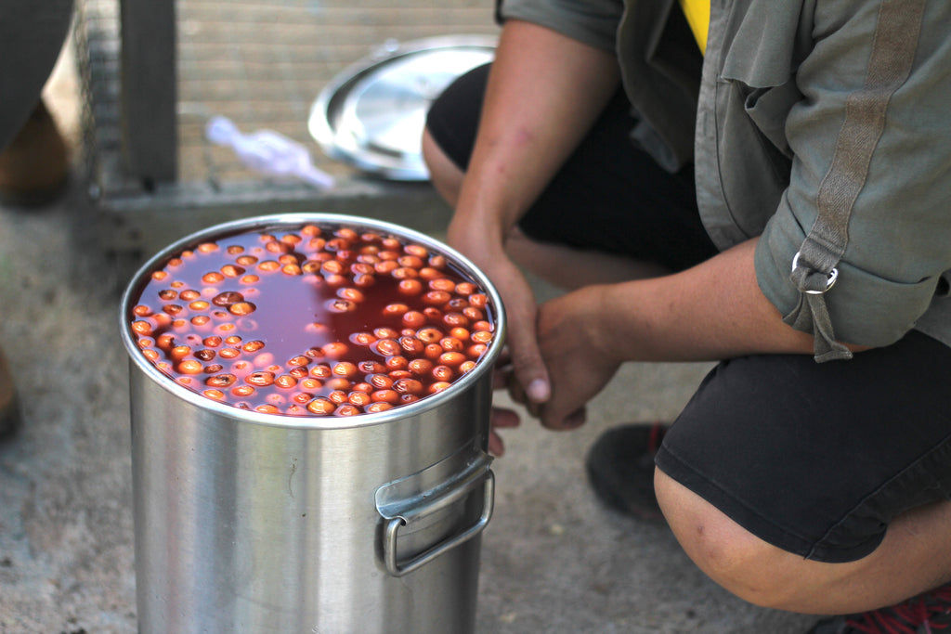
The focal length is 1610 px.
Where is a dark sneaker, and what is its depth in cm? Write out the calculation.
Pixel: (627, 469)
Edges: (626, 425), (628, 514)
Size in the image = sqrt((628 - 626)**2 + (514 - 425)**2) = 89 px
Physical size ~ 8.8 cm
Depth = focal length * physical size / size in the image = 1610 * 8.8 / 89 = 159.2 cm
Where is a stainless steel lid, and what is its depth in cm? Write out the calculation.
Pixel: (392, 102)
Edges: (327, 155), (488, 35)
Size in the image = sqrt((488 - 327)**2 + (155 - 35)**2) = 201 px
Physical size ~ 26.0 cm
Depth = focal length * physical size / size in the image = 1610 * 26.0 / 201 = 208.3 cm
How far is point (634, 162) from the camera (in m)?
1.465
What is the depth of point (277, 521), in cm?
111.4
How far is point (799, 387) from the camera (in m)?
1.201
